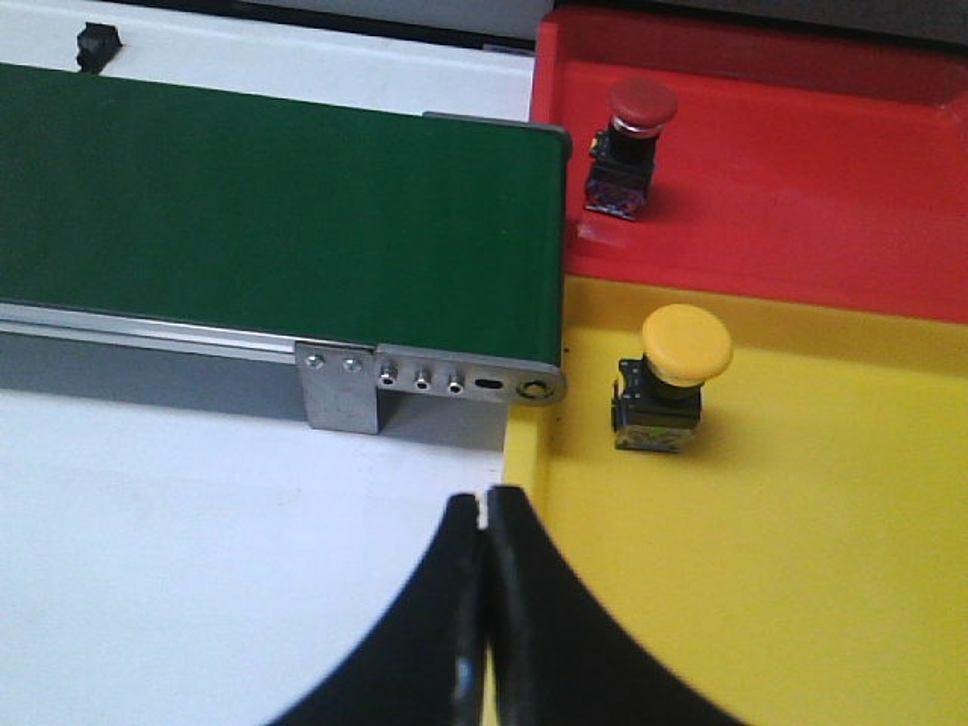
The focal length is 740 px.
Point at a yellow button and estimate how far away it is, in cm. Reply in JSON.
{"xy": [687, 344], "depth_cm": 30.8}
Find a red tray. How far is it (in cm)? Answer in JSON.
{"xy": [811, 182], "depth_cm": 48.8}
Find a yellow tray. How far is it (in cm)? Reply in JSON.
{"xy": [781, 558], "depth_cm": 33.5}
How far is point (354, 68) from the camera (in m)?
0.53
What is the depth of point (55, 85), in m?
0.38
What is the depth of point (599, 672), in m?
0.07
